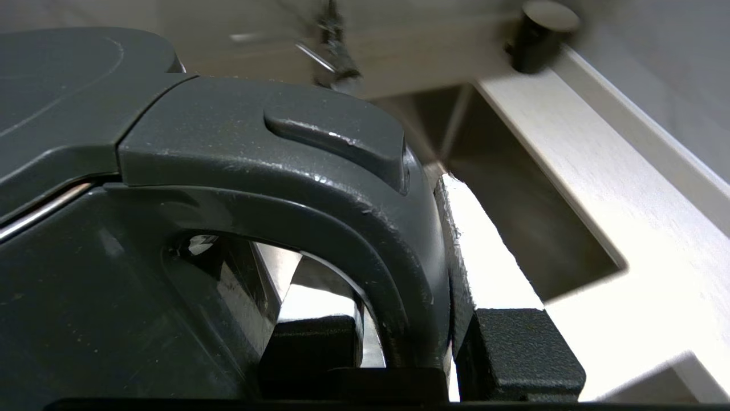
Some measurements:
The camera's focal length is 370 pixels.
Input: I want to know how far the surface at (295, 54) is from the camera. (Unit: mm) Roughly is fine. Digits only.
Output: 591
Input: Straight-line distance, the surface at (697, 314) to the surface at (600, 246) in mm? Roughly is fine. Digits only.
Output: 120
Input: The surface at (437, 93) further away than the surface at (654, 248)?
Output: Yes.
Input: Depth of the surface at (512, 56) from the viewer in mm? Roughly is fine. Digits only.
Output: 663
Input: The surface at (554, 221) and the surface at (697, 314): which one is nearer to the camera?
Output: surface at (697, 314)
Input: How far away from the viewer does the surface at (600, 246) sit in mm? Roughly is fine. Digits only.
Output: 484
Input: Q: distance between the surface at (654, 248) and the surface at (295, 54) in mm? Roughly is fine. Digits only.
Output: 582
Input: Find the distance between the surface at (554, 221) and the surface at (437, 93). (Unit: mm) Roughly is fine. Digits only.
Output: 284
